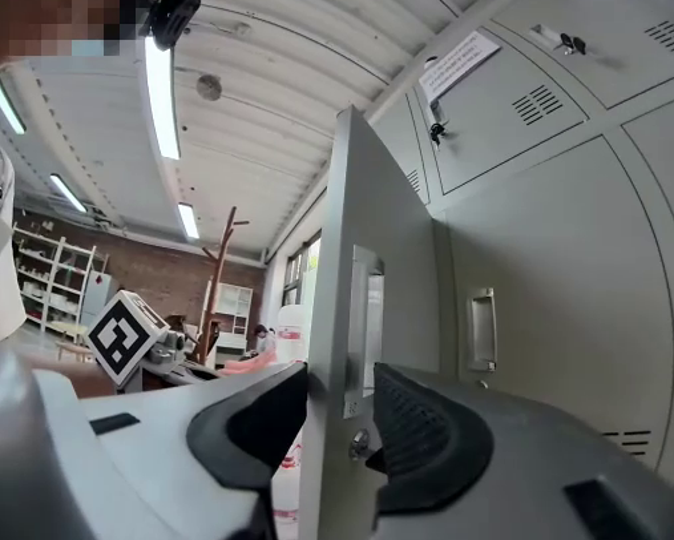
farther-by the point at (214,237) vs the point at (513,275) = 3.9 metres
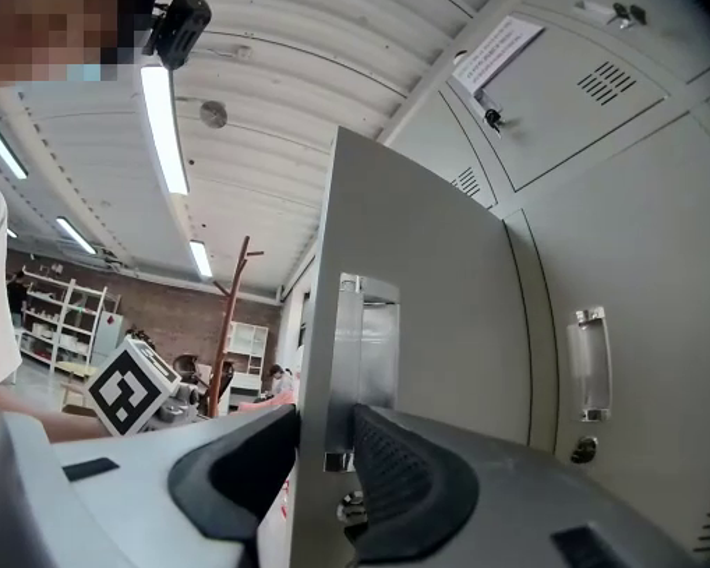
farther-by the point at (222,233) vs the point at (373,212) = 2.6 metres
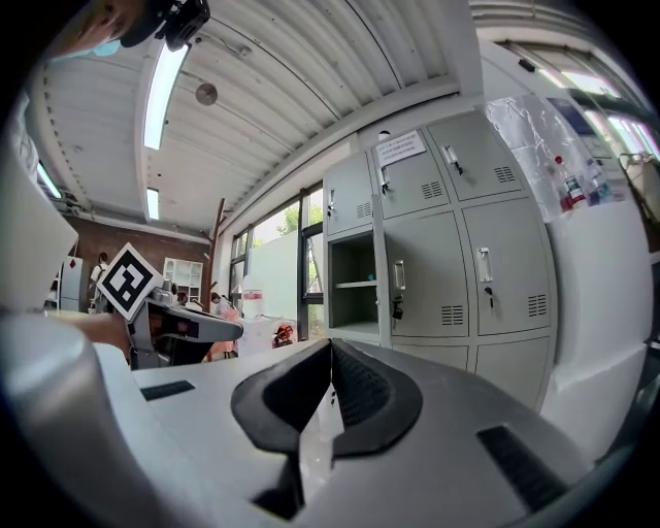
farther-by the point at (228,191) vs the point at (331,132) = 1.0 metres
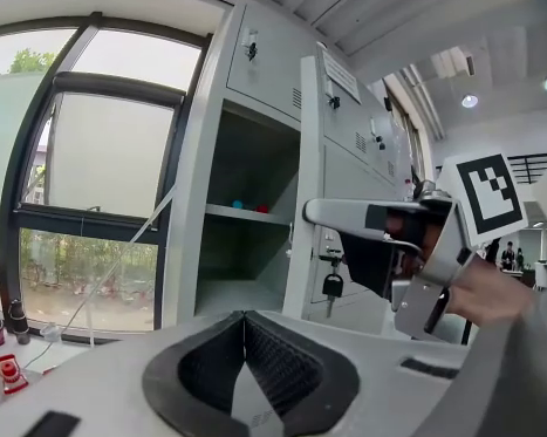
farther-by the point at (141,257) vs the point at (267,134) = 0.4 metres
